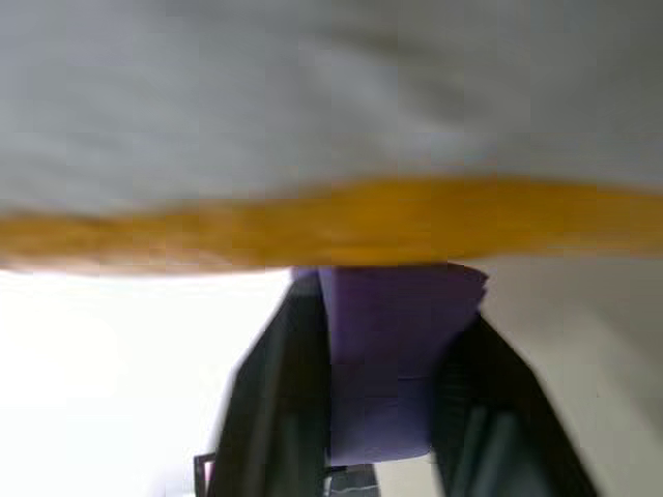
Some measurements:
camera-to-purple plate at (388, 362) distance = 6.7 cm.
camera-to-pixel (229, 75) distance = 6.1 cm.
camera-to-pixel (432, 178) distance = 7.0 cm.
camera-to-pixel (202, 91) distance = 6.3 cm.
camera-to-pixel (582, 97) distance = 5.8 cm.
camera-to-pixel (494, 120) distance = 6.2 cm.
